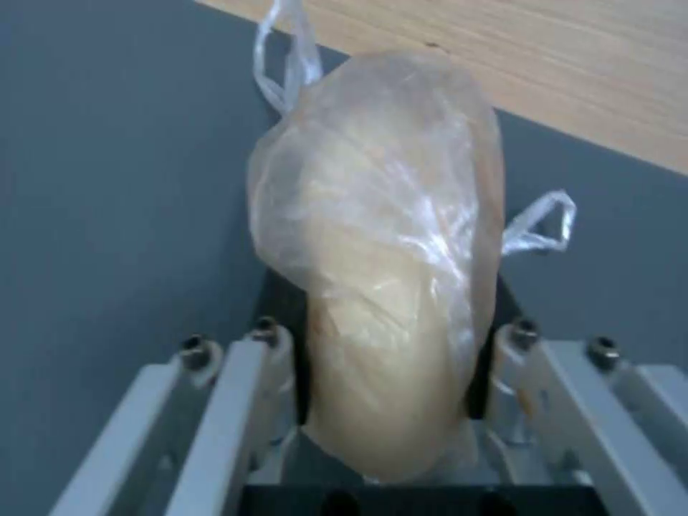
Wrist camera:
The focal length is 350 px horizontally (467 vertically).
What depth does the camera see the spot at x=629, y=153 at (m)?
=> Depth: 0.178 m.
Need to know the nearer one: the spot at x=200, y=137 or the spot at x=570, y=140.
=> The spot at x=200, y=137 is closer.
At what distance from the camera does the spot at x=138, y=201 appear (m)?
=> 0.136 m, roughly.
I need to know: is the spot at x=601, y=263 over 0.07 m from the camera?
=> yes
